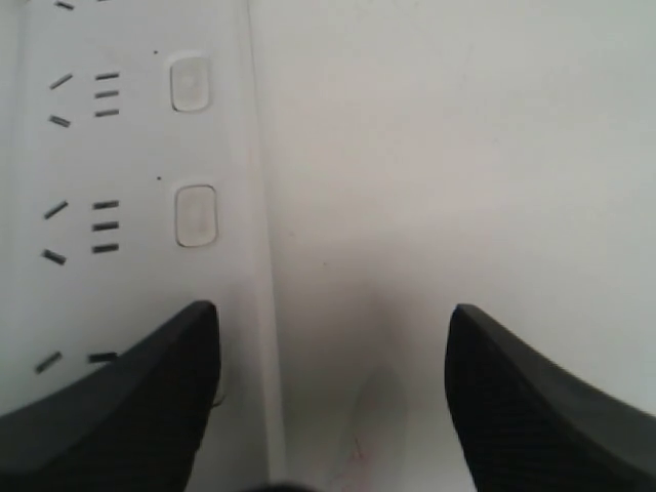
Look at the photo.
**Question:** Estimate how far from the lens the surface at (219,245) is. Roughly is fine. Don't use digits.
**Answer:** Fourteen centimetres

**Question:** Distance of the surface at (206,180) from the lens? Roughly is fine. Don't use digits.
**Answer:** Fifteen centimetres

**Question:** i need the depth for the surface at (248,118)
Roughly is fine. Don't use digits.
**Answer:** Sixteen centimetres

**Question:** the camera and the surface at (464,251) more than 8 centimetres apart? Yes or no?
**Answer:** Yes

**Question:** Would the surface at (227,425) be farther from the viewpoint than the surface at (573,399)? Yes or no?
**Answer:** Yes

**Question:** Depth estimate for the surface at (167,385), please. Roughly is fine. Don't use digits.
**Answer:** Nine centimetres

